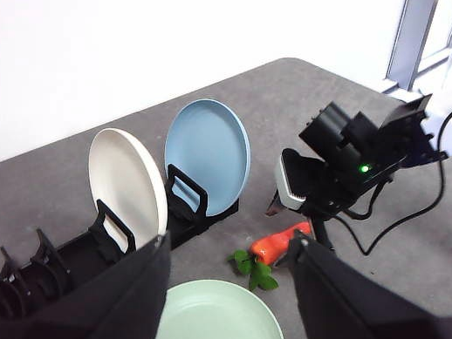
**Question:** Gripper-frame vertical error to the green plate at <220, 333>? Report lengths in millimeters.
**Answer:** 326 millimeters down

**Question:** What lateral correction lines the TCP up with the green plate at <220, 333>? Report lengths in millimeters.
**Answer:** 14 millimeters to the left

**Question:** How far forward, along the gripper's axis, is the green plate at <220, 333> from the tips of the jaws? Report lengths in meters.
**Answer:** 0.302 meters

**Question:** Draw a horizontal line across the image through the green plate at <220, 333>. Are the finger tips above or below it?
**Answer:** above

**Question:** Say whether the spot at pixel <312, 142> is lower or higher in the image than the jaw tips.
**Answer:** higher

